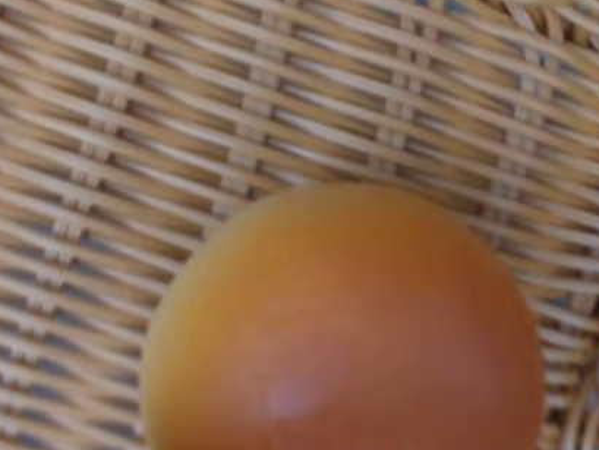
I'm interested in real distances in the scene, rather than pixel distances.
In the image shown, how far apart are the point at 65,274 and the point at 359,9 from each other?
74mm

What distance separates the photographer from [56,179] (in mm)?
166

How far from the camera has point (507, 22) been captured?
0.551ft

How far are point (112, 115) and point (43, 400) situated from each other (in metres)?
0.056

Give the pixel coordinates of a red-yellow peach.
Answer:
[341,384]

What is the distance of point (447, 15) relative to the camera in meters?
0.168

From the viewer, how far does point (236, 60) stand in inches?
6.58

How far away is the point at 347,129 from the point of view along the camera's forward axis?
0.560 ft

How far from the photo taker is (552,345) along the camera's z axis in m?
0.179

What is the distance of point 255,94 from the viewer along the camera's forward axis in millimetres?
168

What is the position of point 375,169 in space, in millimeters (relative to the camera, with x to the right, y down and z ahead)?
(15, -11, 171)

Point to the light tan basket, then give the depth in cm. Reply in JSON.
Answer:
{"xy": [90, 142], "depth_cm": 16.6}

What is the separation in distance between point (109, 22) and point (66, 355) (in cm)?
6.2

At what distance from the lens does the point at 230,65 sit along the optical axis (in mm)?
167

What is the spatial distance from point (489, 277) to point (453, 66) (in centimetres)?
4.9

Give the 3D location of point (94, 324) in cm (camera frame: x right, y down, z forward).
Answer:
(-3.9, 1.9, 17.0)
